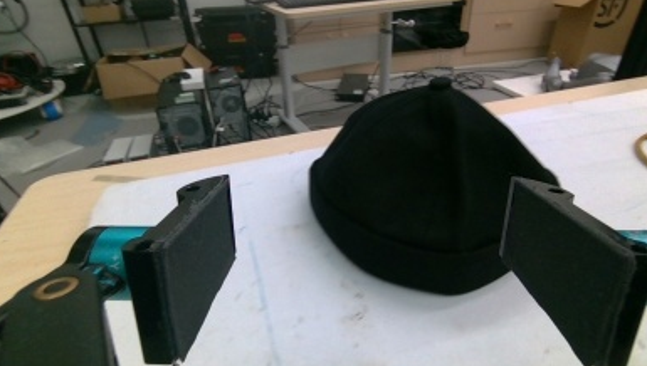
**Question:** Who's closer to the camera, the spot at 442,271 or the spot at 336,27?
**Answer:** the spot at 442,271

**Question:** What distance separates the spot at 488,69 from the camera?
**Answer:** roughly 2.73 m

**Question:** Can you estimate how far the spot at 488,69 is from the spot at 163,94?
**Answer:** roughly 2.33 m

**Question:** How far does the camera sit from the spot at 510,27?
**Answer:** roughly 2.73 m

